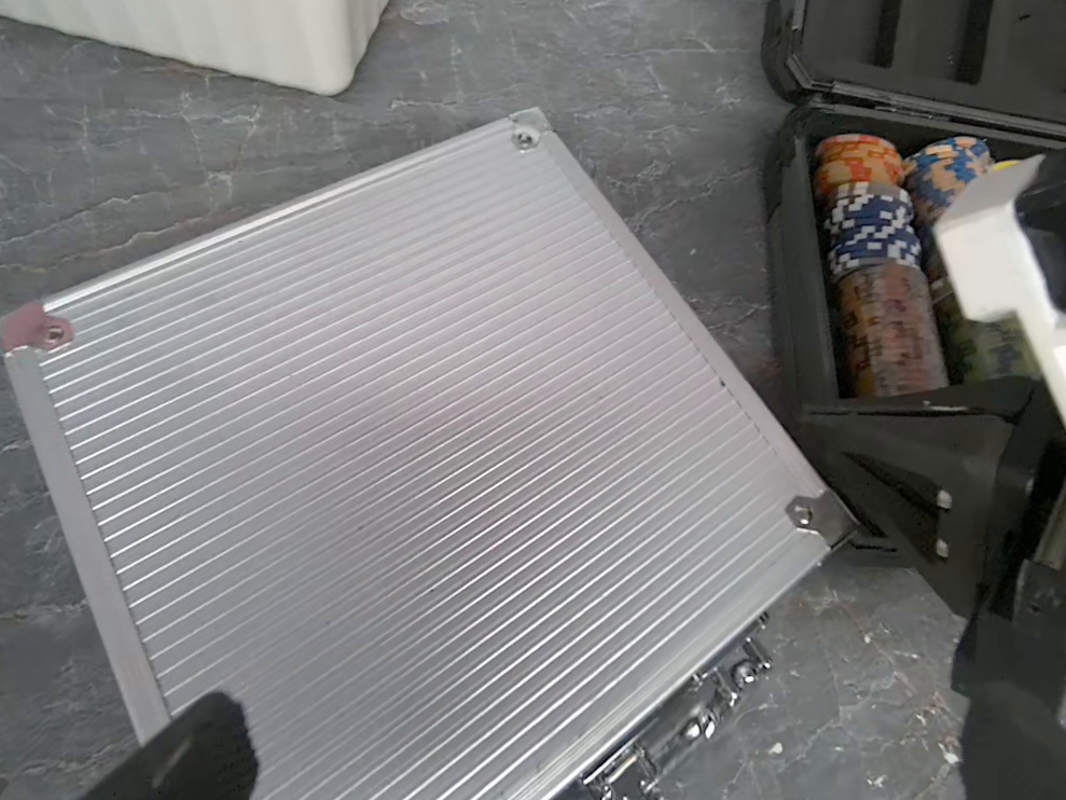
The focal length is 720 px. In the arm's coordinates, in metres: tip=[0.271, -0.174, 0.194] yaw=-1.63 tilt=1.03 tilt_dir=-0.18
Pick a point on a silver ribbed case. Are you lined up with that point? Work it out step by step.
Silver ribbed case: at (425, 477)
Going straight down, the gripper lands at: (519, 769)
Error right in the picture ≈ -0.035 m
Error up in the picture ≈ 0.075 m
Picture right, in the arm's axes = (cos(yaw), sin(yaw)) = (cos(-1.63), sin(-1.63)) = (-0.059, -0.998)
Picture up, in the arm's axes = (-sin(yaw), cos(yaw)) = (0.998, -0.059)
Move = error right * picture right + error up * picture up = -0.035 * (-0.059, -0.998) + 0.075 * (0.998, -0.059) = (0.077, 0.031) m
Goal = tip + move = (0.271, -0.174) + (0.077, 0.031) = (0.348, -0.143) m
Distance to move = sqrt(0.077^2 + 0.031^2) = 0.083 m
Lined up (within 0.02 m)? 0.083 >= 0.02, so no
